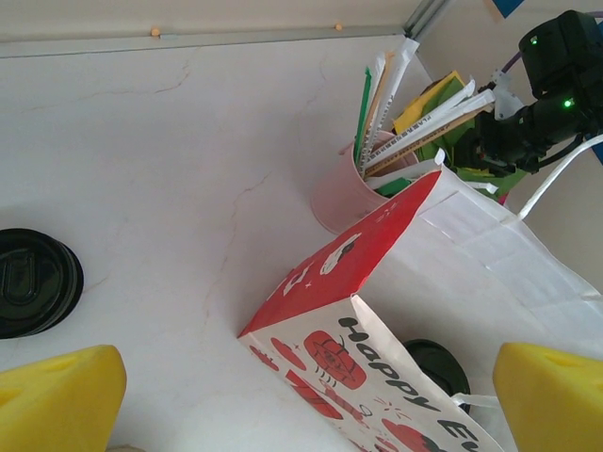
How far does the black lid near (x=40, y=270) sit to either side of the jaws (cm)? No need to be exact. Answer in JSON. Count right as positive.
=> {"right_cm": -23}
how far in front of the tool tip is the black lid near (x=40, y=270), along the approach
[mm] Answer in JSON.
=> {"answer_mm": 199}
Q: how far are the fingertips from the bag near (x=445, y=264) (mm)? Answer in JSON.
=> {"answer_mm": 241}
